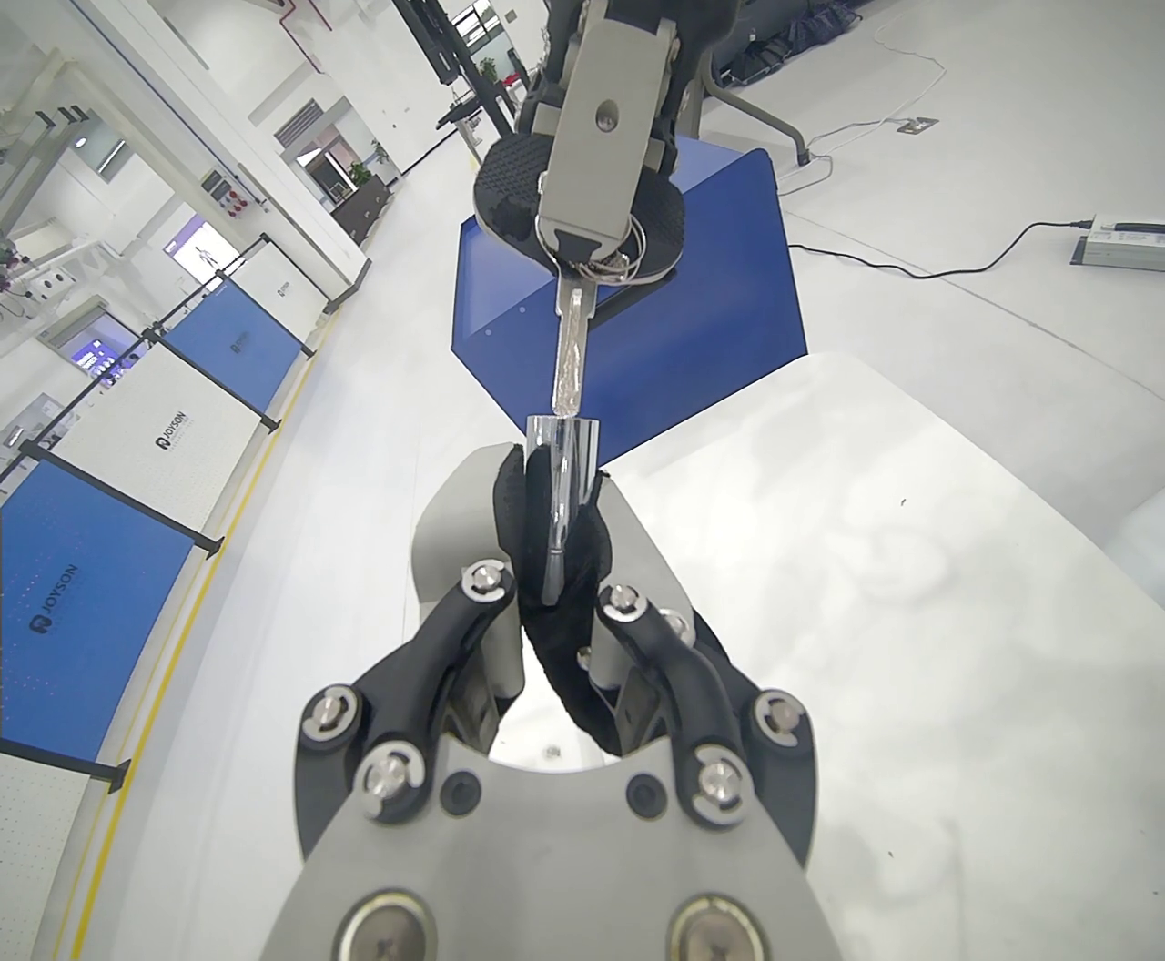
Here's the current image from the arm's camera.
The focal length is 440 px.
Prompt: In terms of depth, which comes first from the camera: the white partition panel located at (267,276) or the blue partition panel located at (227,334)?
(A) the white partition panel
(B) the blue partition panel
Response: B

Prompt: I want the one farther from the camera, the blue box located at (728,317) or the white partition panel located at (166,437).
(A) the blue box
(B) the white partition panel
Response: B

